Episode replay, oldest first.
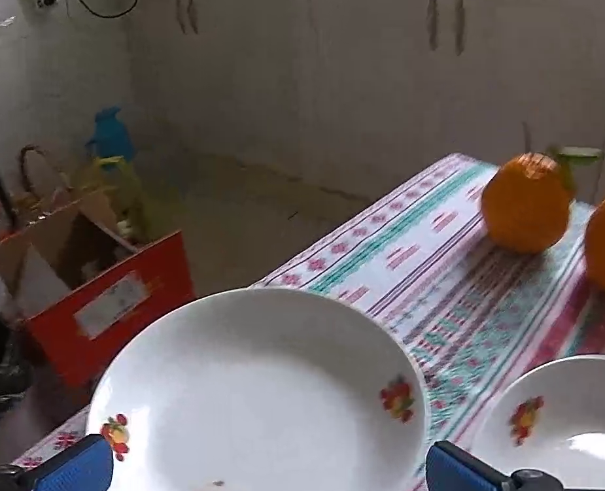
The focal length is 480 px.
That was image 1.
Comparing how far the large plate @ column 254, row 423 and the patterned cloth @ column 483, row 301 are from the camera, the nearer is the large plate.
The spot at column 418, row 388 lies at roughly 24 cm from the camera.
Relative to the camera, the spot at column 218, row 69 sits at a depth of 145 cm.
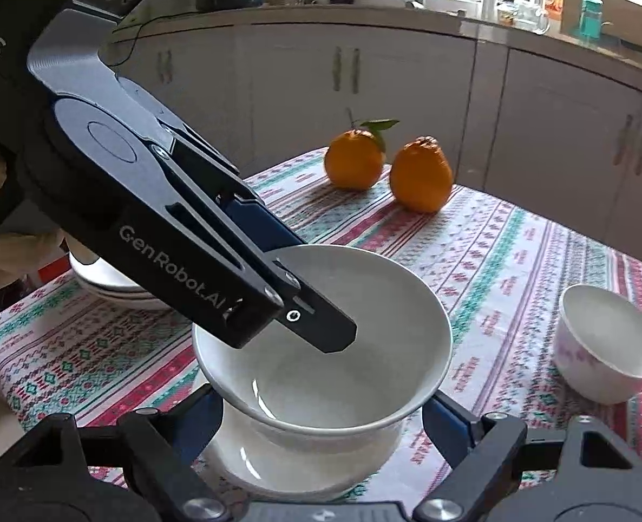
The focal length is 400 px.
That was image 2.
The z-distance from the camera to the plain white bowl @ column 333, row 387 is 18 cm.
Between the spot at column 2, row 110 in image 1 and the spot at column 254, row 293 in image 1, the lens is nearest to the spot at column 254, row 293 in image 1.
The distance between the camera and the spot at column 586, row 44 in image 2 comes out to 92 cm.
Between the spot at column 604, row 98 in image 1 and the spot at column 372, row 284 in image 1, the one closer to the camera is the spot at column 372, row 284 in image 1.
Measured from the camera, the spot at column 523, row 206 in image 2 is 102 cm away.
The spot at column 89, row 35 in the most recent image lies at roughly 11 cm from the camera.
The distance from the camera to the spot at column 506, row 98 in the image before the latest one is 94 cm.
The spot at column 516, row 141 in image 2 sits 95 cm from the camera.
